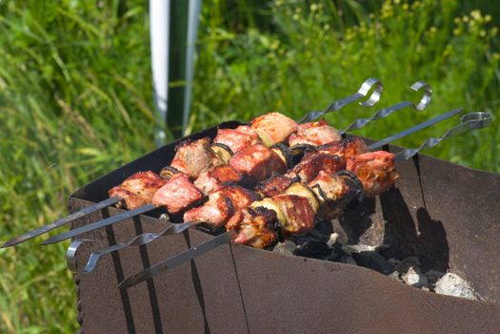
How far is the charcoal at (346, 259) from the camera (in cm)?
219.1
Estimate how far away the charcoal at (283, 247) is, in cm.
208.0
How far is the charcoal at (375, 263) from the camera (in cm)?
224.6
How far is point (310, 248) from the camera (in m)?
2.186
